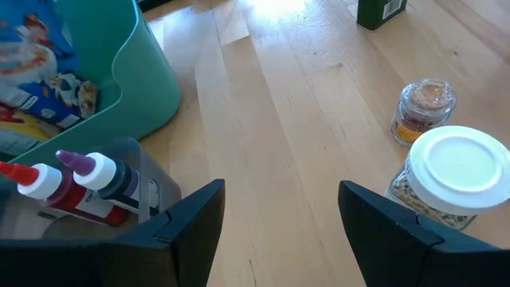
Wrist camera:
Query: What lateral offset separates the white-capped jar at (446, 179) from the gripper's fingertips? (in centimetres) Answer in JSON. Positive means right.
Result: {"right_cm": 8.1}
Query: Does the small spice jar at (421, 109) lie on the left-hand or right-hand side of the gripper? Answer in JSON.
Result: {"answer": "right"}
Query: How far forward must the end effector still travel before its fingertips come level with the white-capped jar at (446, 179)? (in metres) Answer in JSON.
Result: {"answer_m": 0.014}
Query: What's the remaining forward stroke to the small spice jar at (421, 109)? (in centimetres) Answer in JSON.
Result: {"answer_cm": 10.6}
